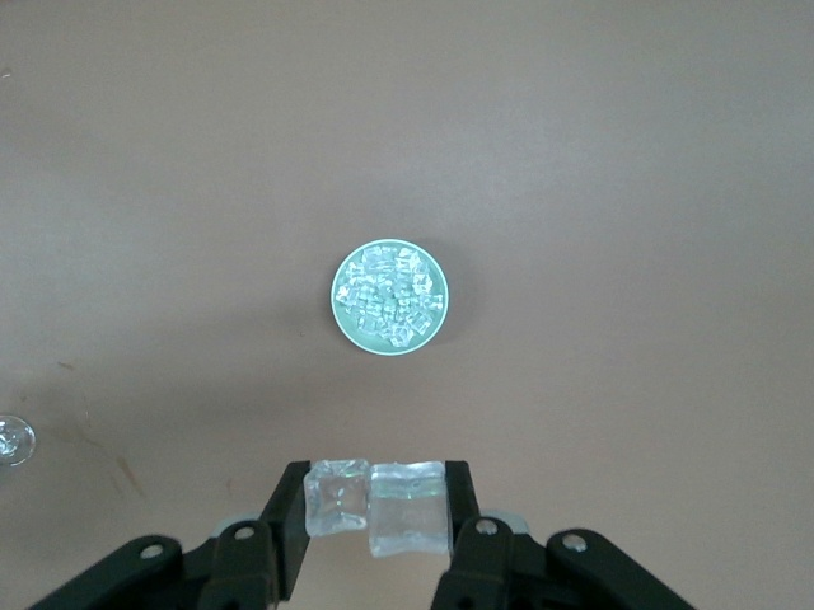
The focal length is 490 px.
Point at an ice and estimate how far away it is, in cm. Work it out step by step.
Location: (335, 486)
Edges: (336, 461), (336, 533)
Span in pixels = 533 - 461 = 72 px
Physical span: about 2.1 cm
Distance = focal length * physical span / span in pixels = 490 * 2.1 / 72 = 14.3 cm
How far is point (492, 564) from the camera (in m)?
0.10
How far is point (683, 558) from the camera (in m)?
0.67
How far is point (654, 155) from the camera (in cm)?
59.0
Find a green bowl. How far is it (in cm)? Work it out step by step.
Location: (372, 343)
Edges: (389, 239), (389, 355)
Span in pixels = 355 - 239 = 116 px
Physical span: about 13.4 cm
Distance = focal length * physical span / span in pixels = 490 * 13.4 / 116 = 56.6 cm
